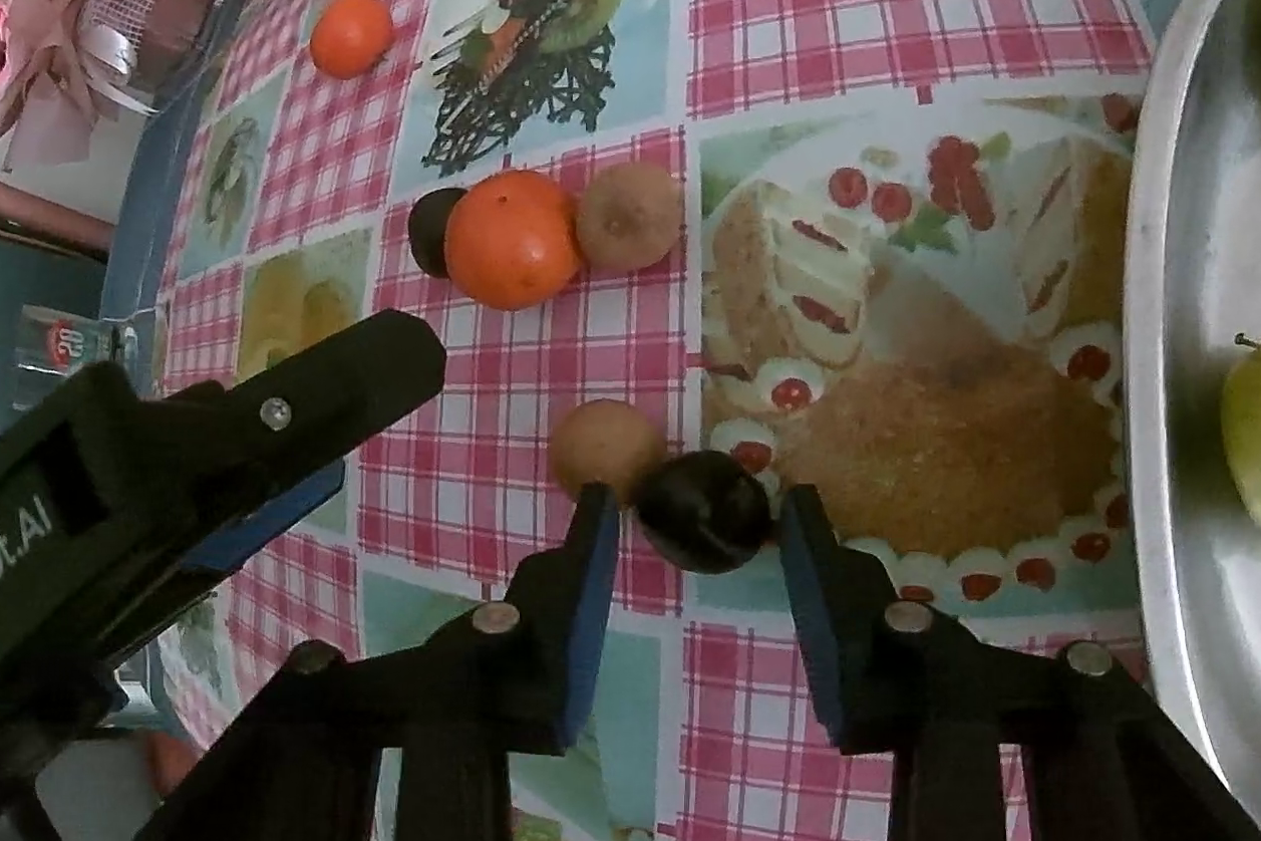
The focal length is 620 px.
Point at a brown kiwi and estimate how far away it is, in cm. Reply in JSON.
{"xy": [606, 444], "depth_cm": 12.3}
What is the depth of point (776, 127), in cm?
14.0
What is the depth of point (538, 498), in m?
0.152
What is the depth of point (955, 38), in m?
0.124
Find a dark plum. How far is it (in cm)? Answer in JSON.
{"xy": [706, 509], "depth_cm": 11.3}
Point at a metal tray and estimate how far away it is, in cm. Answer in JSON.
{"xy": [1148, 358], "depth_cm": 7.5}
